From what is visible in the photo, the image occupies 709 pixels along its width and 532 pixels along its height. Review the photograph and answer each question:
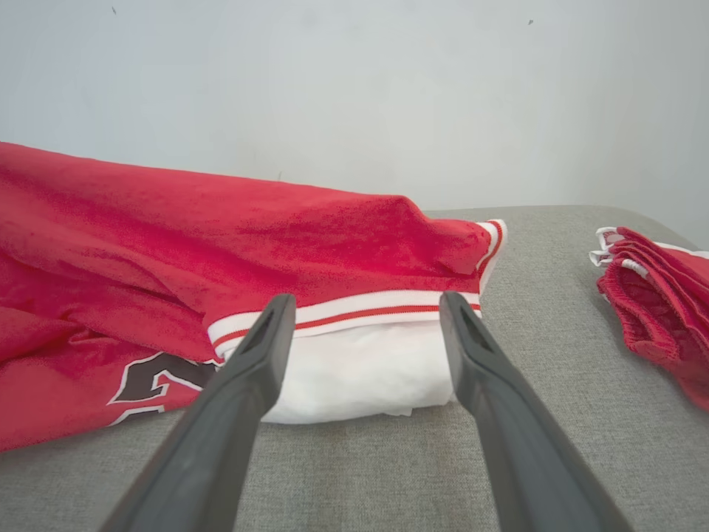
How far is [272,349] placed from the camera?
0.090 m

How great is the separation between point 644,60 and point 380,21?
390 millimetres

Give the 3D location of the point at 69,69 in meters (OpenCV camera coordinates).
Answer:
(-0.423, -0.290, 0.563)

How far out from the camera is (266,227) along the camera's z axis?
0.205 meters

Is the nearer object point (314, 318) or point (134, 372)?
point (314, 318)

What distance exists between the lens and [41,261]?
22.7 cm

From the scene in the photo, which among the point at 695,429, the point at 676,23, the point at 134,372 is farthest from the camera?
the point at 676,23

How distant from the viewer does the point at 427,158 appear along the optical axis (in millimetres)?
592

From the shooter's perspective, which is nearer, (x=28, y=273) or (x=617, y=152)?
(x=28, y=273)

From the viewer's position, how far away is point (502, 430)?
0.218 feet

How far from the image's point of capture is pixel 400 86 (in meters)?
0.547

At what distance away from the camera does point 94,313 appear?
0.792 feet

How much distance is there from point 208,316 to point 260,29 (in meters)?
0.478

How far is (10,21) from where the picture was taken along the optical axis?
1.757 feet

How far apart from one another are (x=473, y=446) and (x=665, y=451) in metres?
0.096

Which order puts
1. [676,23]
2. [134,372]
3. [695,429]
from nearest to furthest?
1. [695,429]
2. [134,372]
3. [676,23]

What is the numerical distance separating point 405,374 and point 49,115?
717mm

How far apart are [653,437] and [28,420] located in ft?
1.088

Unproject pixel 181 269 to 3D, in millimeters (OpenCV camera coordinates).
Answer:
(-101, 2, 218)

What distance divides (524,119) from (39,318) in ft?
2.047

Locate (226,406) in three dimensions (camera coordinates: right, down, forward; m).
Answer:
(-0.026, 0.029, 0.074)

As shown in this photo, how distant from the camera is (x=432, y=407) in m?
0.192

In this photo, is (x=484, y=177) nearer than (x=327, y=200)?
No
